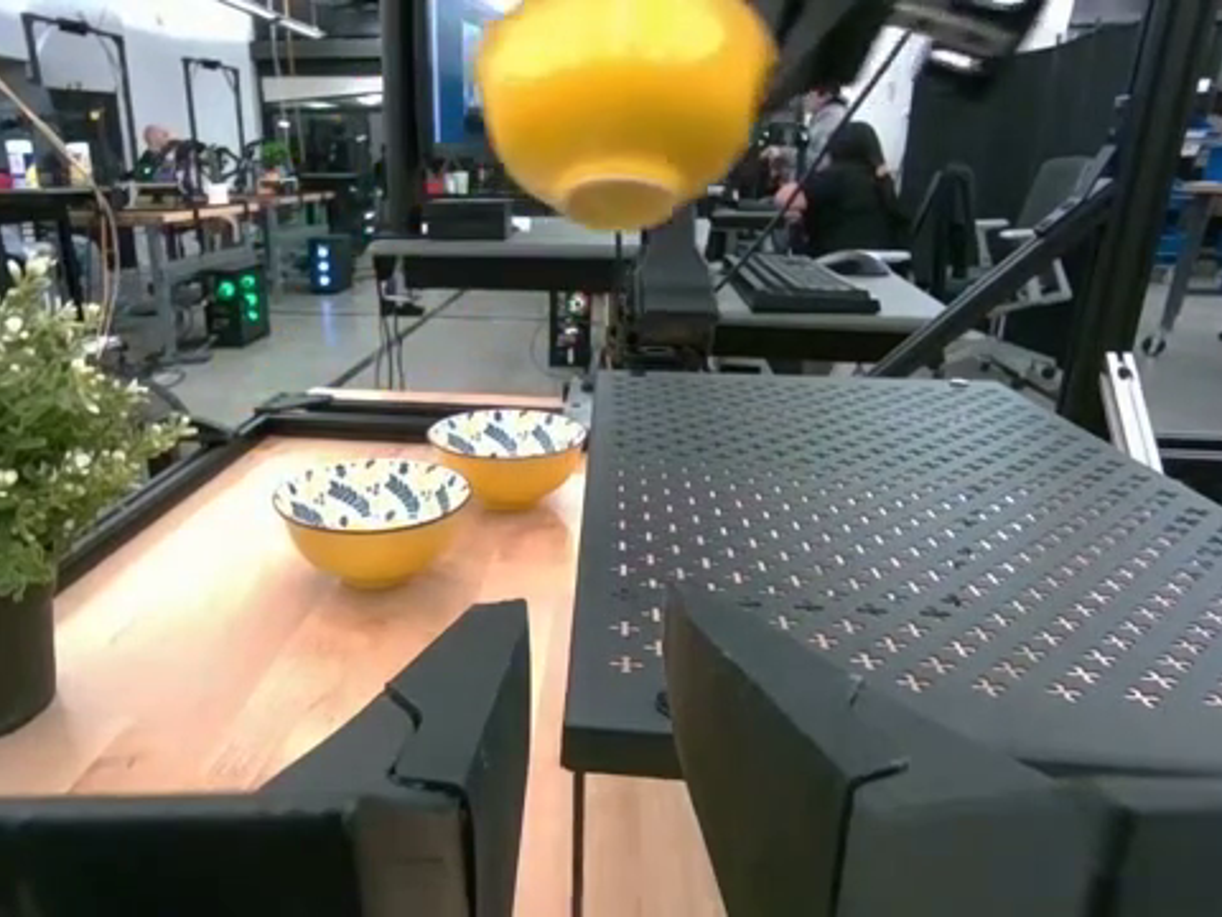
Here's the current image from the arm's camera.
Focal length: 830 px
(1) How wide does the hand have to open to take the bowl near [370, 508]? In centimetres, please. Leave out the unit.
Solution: 9.6
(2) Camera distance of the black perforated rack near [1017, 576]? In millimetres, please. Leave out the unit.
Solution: 239
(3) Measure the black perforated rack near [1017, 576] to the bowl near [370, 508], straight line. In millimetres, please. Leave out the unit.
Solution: 399
